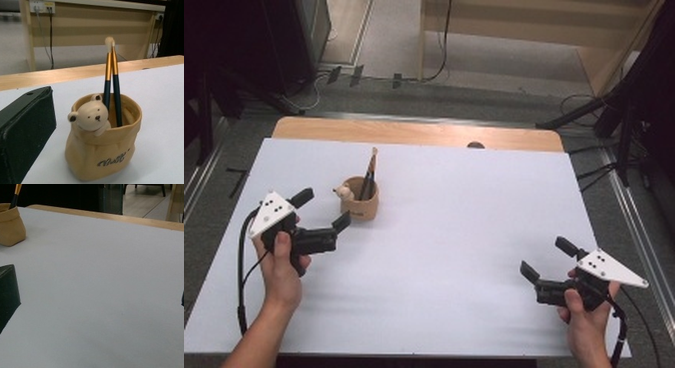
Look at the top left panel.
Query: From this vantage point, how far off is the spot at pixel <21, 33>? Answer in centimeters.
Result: Around 291.3 cm
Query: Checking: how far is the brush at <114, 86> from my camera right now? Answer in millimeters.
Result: Around 218 mm
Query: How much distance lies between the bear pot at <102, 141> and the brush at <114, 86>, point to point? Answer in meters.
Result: Around 0.073 m
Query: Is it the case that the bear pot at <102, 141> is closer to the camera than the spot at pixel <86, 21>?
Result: Yes
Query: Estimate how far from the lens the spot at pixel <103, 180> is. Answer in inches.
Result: Around 8.2 in
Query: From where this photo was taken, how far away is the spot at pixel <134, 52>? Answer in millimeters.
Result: Around 1970 mm
